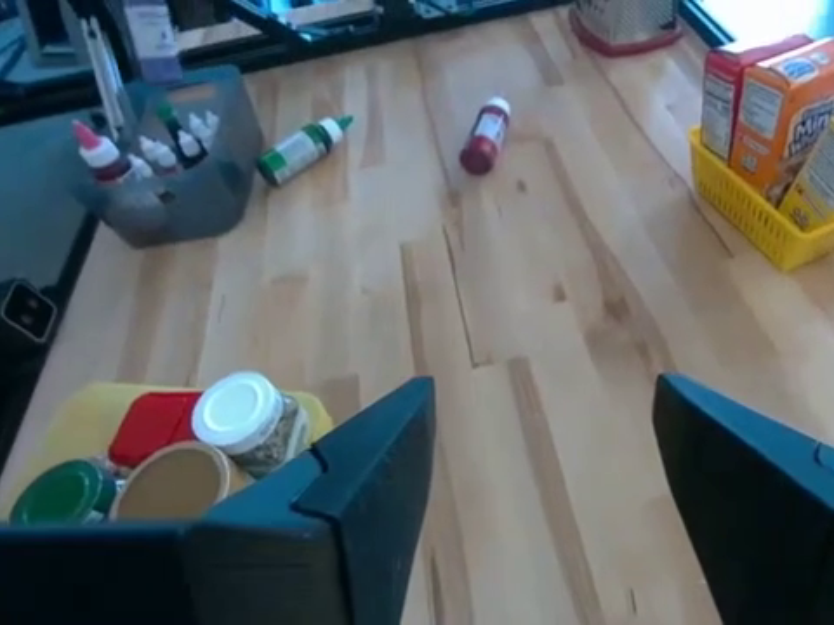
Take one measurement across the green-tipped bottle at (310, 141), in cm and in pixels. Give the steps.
Real span ≈ 11.9 cm
Edge pixels: (262, 176), (348, 116)
Span in pixels = sqrt((348 - 262)^2 + (176 - 116)^2) = 105 px
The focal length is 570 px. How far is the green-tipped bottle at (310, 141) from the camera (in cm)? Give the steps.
Depth = focal length * real span / span in pixels = 570 * 11.9 / 105 = 64.6 cm
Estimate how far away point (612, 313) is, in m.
0.448
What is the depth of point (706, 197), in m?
0.510
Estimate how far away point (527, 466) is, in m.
0.378
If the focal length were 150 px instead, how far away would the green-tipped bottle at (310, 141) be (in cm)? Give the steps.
Depth = focal length * real span / span in pixels = 150 * 11.9 / 105 = 17.0 cm
